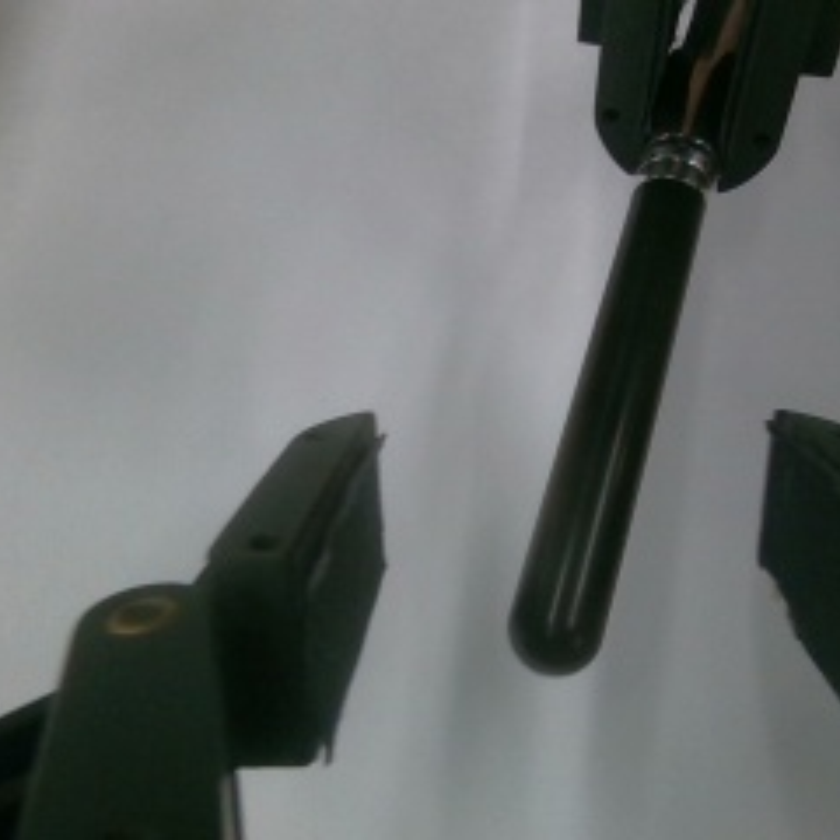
object width the black brush handle at x=558, y=614:
0.012 metres
